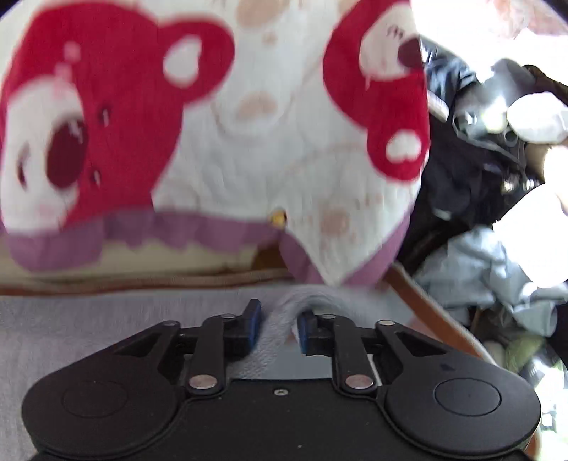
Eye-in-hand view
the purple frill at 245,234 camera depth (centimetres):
32
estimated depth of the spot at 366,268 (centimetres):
29
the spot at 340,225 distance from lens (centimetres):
29
